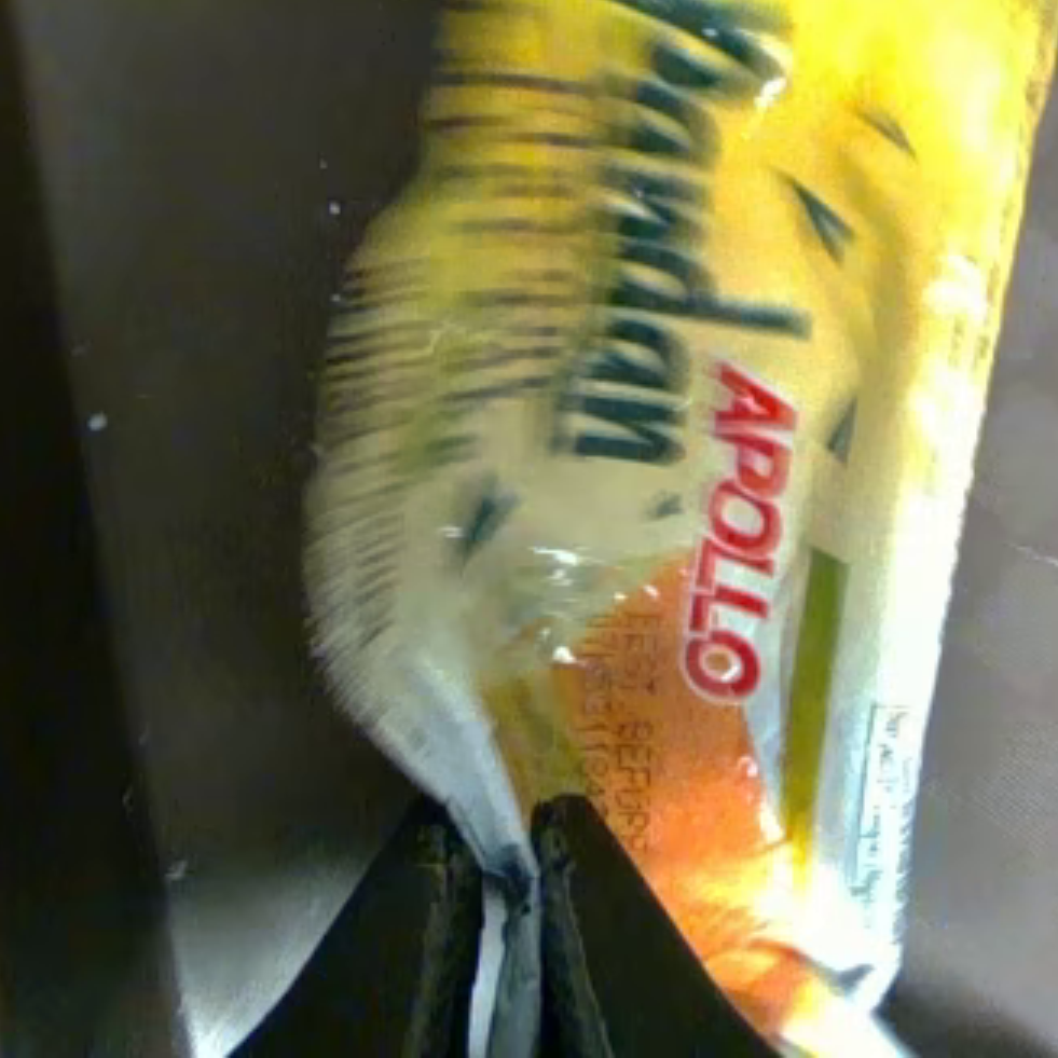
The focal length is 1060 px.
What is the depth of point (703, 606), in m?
0.094
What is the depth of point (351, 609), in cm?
9.2
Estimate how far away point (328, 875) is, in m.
0.102
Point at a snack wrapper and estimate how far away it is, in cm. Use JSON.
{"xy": [658, 363], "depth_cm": 9.2}
